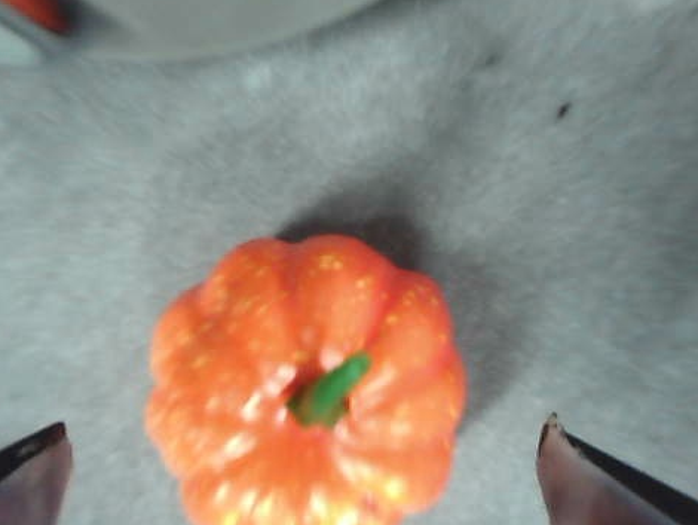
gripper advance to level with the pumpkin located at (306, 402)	0.014 m
